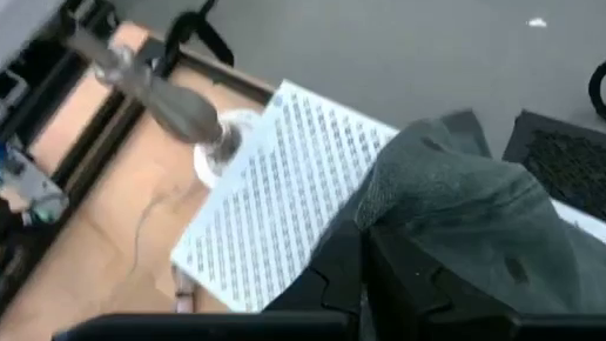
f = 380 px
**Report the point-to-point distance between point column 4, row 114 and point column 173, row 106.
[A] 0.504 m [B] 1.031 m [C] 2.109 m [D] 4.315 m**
C

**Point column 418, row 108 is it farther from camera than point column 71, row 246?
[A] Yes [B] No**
A

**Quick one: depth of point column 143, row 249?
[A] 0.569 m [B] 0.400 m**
A

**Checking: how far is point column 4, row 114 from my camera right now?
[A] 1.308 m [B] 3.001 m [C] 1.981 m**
C

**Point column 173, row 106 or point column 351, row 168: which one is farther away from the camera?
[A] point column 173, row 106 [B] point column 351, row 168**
A

